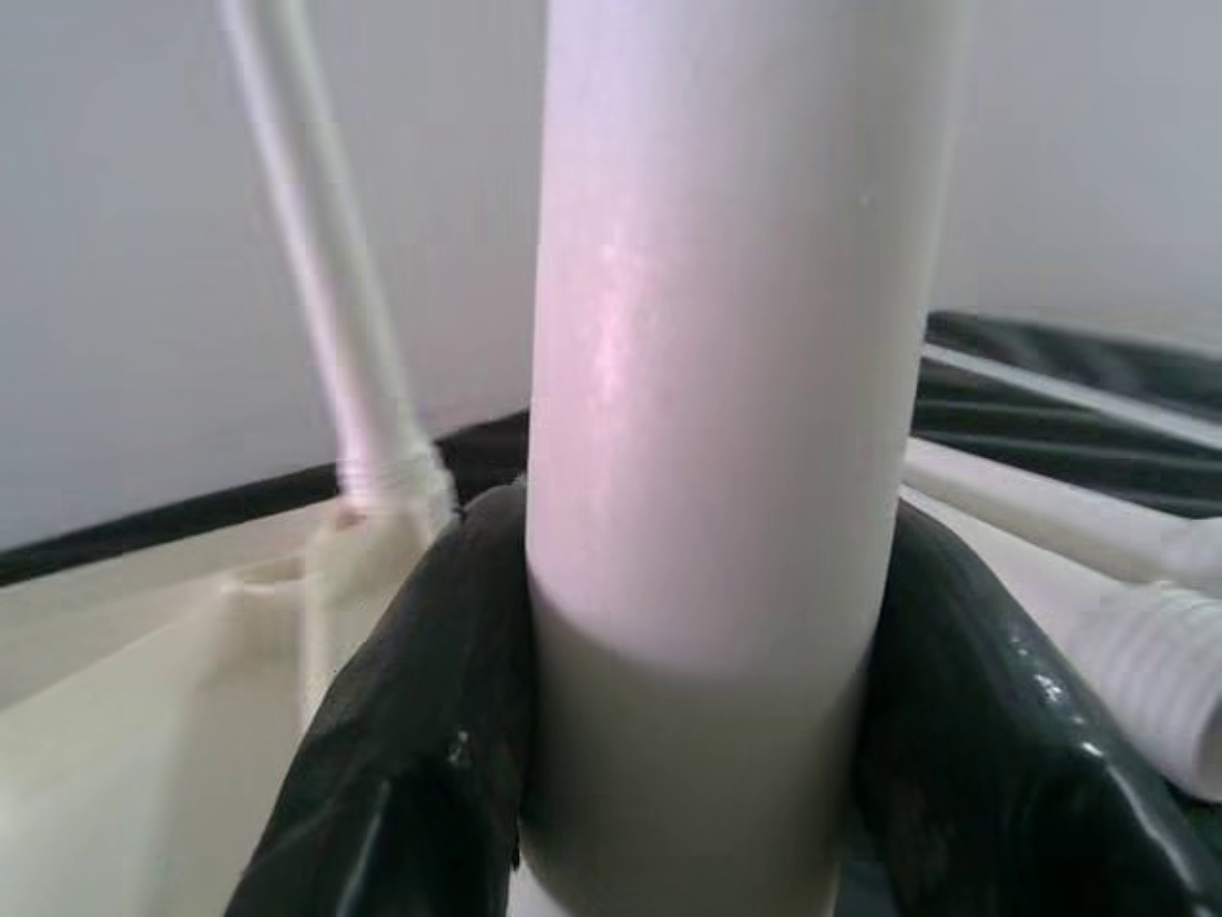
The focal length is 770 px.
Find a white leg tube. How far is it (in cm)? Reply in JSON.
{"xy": [745, 151], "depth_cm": 5.7}
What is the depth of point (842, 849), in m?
0.07
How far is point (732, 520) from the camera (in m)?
0.06
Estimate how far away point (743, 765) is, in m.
0.06
